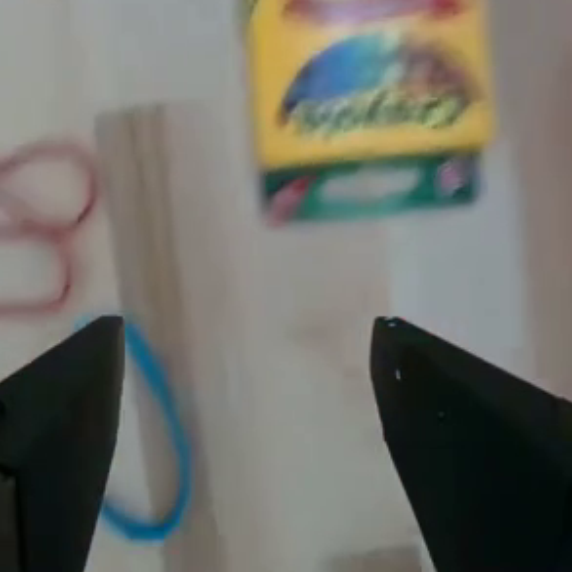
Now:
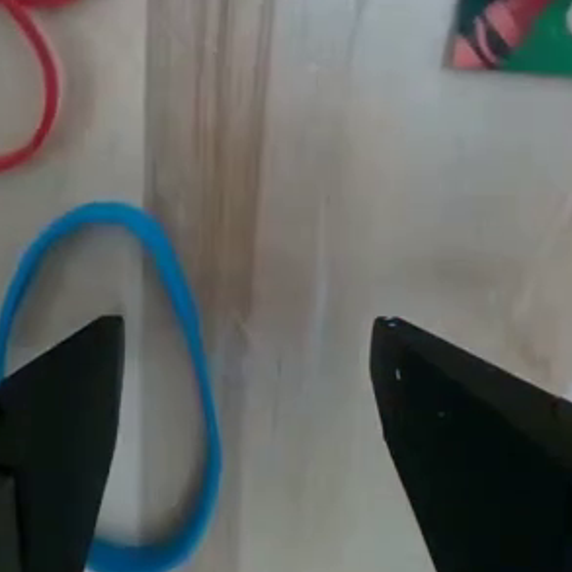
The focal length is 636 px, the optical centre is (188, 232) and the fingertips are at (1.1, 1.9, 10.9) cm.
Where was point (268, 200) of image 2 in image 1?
[188, 305]
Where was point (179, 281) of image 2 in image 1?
[149, 355]
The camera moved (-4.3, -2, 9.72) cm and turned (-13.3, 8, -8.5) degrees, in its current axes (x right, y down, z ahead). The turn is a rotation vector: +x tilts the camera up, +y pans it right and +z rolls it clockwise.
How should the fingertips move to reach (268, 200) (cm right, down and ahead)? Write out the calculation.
Match in image 1: (188, 305)
Lens distortion: small
Corrected for the turn = (188, 305) rotated by (13.3, -8, 8.5) degrees = (99, 149)
Shift in x = 99 - 268 = -169 px
Pixels from centre = 99 - 188 = -89 px
Depth = (focal length · move right - pixels from centre · move ahead) / shift = (636 · (-4.3) - (-89) · 9.72) / (-169) = (-2734.8 - (-865.08)) / (-169) = -1869.72 / (-169) = 11.1 cm
Right of the camera = (x - centre x) · depth / focal length = (268 - 188) · 11.1 / 636 = 1.4 cm
Down from the camera = (y - centre y) · depth / focal length = (200 - 232) · 11.1 / 636 = -0.6 cm
From the fingertips = (right, down, depth) - fingertips = (1.4, -0.6, 11.1) - (1.1, 1.9, 10.9) = (0.3, -2.5, 0.2) cm
Would the fingertips close on that exact spot? no
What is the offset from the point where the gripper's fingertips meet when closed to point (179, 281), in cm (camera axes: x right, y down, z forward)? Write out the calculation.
Match in image 1: (149, 355)
Lens distortion: small
Corrected for the turn = (149, 355) rotated by (13.3, -8, 8.5) degrees = (53, 193)
Shift in x = 53 - 179 = -126 px
Pixels from centre = 53 - 188 = -135 px
Depth = (focal length · move right - pixels from centre · move ahead) / shift = (636 · (-4.3) - (-135) · 9.72) / (-126) = (-2734.8 - (-1312.2)) / (-126) = -1422.6 / (-126) = 11.3 cm
Right of the camera = (x - centre x) · depth / focal length = (179 - 188) · 11.3 / 636 = -0.2 cm
Down from the camera = (y - centre y) · depth / focal length = (281 - 232) · 11.3 / 636 = 0.9 cm
From the fingertips = (right, down, depth) - fingertips = (-0.2, 0.9, 11.3) - (1.1, 1.9, 10.9) = (-1.3, -1.0, 0.4) cm
Would the fingertips close on that exact spot? maybe
